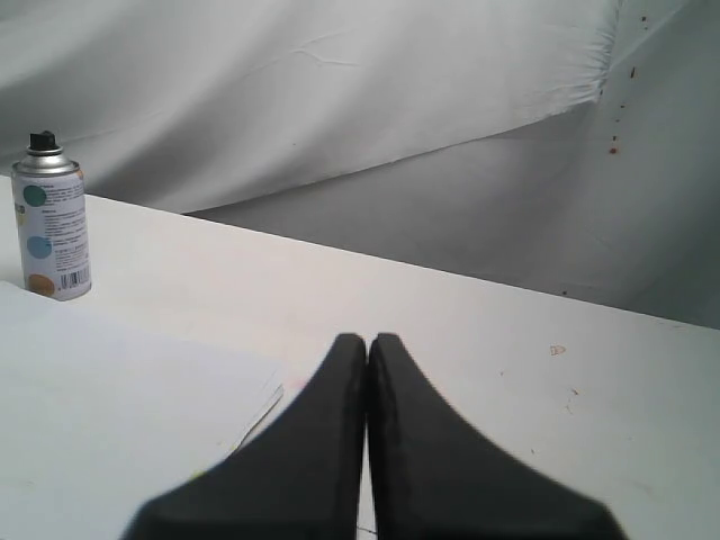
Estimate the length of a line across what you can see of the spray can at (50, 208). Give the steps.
Physical size: about 17.2 cm
Edges: (41, 132), (62, 299)
Apparent size = sqrt((62 - 41)^2 + (299 - 132)^2) = 168 px
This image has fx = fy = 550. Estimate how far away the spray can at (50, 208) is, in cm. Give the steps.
Depth = focal length * physical size / apparent size = 550 * 17.2 / 168 = 56.3 cm
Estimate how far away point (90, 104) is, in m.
1.04
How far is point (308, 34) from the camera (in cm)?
89.2
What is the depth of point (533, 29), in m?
0.81
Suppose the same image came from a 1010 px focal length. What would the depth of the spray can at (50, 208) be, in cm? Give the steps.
Depth = focal length * physical size / apparent size = 1010 * 17.2 / 168 = 103.4 cm
